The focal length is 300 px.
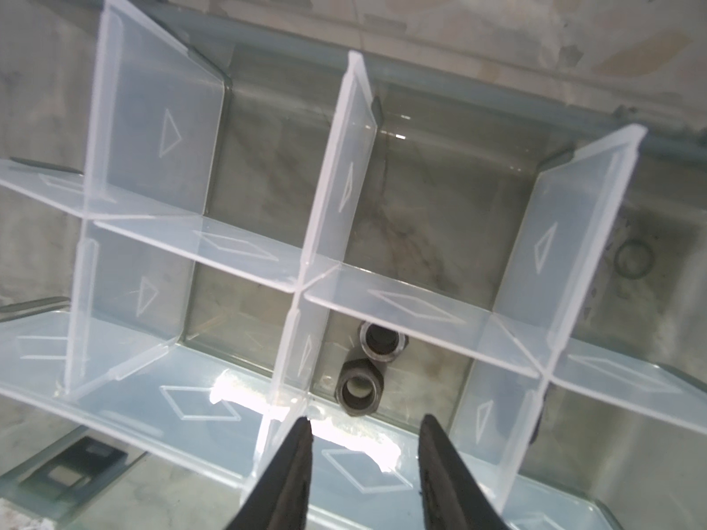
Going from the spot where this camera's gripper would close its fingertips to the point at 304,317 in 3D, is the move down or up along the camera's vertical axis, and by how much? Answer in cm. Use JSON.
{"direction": "up", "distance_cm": 3.4}

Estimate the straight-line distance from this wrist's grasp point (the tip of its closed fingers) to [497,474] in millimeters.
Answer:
42

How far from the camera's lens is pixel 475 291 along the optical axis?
135 millimetres

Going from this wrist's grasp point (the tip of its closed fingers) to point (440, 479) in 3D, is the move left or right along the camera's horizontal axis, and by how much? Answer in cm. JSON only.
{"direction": "right", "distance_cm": 1.7}

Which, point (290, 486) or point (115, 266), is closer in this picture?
point (290, 486)

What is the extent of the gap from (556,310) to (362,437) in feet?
0.328

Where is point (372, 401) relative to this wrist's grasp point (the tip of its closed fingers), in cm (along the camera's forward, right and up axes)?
(4.1, 0.6, -0.9)

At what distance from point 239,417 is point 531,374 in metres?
0.111

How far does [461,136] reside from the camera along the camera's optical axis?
0.129m

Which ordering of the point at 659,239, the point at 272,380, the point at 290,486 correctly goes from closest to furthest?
1. the point at 290,486
2. the point at 272,380
3. the point at 659,239

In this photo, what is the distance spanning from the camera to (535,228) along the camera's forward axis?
0.373 feet

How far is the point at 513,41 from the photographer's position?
0.395ft

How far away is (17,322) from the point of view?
0.494 ft

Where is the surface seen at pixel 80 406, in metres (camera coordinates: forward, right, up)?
(0.112, -0.097, -0.047)

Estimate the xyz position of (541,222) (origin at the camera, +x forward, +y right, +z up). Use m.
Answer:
(0.109, 0.071, 0.015)

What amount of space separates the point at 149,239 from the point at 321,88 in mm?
94

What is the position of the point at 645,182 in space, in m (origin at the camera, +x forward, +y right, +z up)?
(0.117, 0.121, 0.032)

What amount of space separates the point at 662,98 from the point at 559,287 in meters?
0.098

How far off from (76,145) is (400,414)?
214 mm

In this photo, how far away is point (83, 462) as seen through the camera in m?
0.153

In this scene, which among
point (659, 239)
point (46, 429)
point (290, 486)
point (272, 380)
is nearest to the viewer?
point (290, 486)

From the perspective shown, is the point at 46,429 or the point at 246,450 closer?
the point at 246,450

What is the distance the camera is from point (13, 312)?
184 mm

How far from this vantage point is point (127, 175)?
0.107 meters

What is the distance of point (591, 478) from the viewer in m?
0.134

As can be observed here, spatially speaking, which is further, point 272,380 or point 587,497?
point 587,497

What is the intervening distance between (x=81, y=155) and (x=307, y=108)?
0.415 ft
